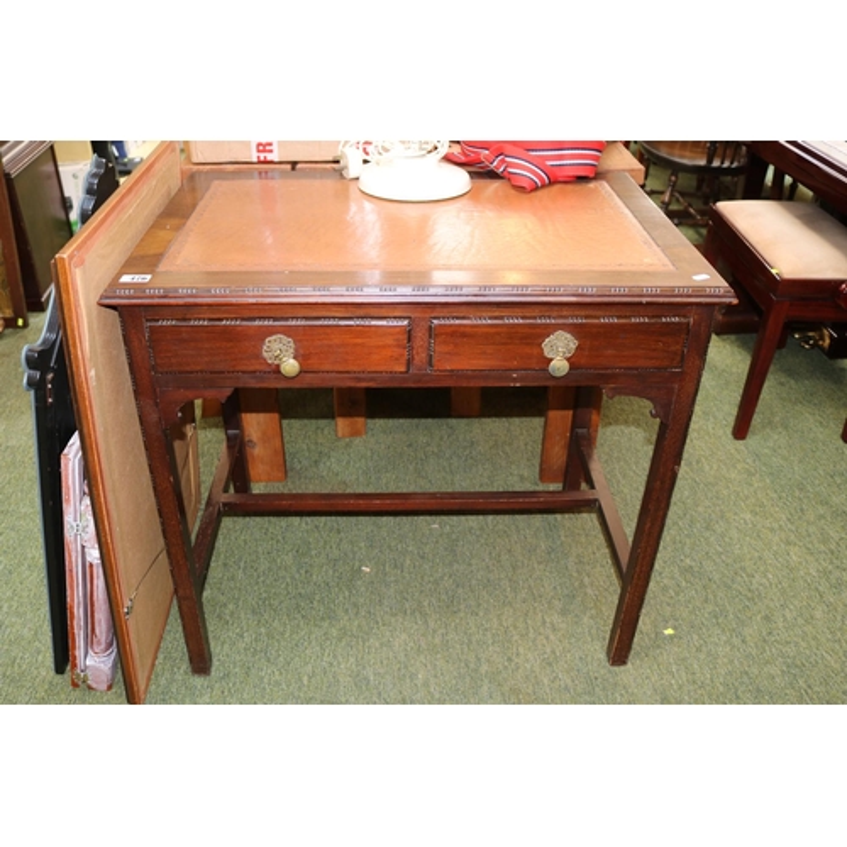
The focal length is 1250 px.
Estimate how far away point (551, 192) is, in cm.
204.7
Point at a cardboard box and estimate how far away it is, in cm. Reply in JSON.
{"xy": [260, 151], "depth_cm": 233.1}
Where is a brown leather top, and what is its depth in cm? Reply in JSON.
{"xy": [409, 231], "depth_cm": 187.6}
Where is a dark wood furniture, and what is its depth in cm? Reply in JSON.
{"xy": [415, 329], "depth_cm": 173.9}
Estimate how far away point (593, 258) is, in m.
1.80
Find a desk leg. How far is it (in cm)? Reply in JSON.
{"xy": [170, 500], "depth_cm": 189.4}
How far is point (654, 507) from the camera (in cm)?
193.1
